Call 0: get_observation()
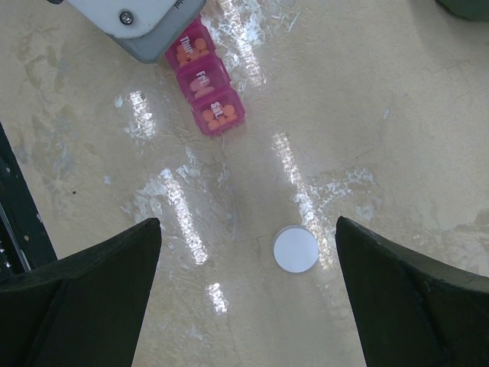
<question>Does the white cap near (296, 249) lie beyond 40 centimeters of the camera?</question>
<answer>No</answer>
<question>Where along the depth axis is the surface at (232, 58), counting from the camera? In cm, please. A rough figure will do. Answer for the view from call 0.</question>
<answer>Roughly 26 centimeters.</answer>
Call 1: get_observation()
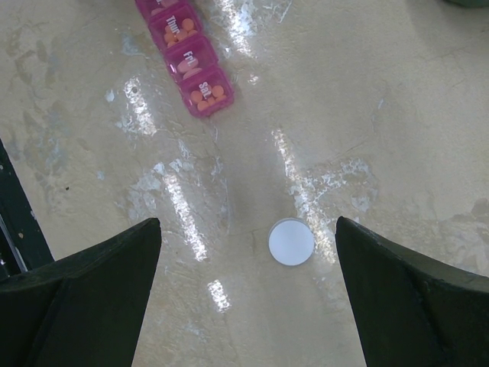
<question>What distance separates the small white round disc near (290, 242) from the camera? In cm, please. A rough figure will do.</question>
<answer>Depth: 25 centimeters.</answer>
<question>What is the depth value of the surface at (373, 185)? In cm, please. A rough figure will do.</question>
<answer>It's roughly 26 centimeters from the lens.</answer>
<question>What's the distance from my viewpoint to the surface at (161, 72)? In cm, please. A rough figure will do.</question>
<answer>Estimated at 26 centimeters.</answer>
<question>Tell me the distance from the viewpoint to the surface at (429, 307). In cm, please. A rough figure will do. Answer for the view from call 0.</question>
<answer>I'd estimate 7 centimeters.</answer>
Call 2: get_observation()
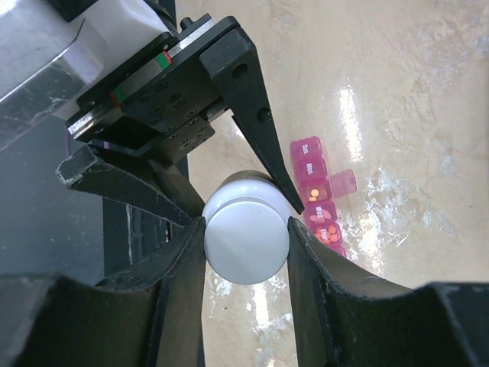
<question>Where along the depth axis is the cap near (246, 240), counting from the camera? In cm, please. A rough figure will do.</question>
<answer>Roughly 13 centimeters.</answer>
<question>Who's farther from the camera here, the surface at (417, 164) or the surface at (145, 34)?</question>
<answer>I'd go with the surface at (417, 164).</answer>
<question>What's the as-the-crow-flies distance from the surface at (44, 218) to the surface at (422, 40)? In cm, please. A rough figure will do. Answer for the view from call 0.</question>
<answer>My estimate is 37 centimeters.</answer>
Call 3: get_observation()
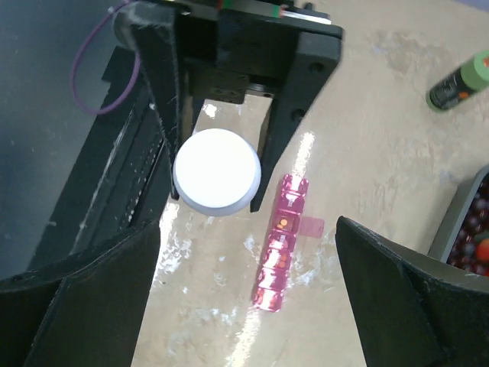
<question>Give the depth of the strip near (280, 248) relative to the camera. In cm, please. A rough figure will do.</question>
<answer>It's about 44 centimeters away.</answer>
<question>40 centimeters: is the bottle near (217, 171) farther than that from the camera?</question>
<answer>No</answer>
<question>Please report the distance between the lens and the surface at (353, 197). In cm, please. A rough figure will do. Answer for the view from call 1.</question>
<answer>That's 26 centimeters.</answer>
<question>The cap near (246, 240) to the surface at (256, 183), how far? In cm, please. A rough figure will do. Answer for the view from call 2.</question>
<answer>Straight line: 4 centimeters.</answer>
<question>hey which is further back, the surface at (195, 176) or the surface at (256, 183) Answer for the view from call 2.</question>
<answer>It's the surface at (195, 176).</answer>
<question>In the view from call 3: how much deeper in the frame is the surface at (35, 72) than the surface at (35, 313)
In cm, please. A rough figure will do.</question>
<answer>The surface at (35, 72) is 42 centimeters farther back.</answer>
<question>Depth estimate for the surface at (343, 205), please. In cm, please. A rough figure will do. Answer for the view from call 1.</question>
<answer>About 26 centimeters from the camera.</answer>
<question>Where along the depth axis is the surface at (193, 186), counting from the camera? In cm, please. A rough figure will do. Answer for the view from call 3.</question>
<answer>I'd estimate 15 centimeters.</answer>
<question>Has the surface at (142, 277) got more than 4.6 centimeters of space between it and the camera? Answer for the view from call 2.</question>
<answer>Yes</answer>
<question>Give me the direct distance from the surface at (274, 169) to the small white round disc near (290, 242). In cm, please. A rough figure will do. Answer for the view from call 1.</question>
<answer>I get 6 centimeters.</answer>
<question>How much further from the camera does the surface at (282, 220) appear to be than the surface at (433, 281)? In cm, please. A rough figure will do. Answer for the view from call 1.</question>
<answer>Estimated 19 centimeters.</answer>
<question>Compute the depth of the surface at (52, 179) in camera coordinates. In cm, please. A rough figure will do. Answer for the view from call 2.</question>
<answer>Depth: 51 centimeters.</answer>
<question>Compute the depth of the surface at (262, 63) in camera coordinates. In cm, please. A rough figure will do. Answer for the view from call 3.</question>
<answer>The surface at (262, 63) sits about 17 centimeters away.</answer>
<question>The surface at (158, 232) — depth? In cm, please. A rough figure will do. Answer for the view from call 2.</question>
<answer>Somewhere near 45 centimeters.</answer>
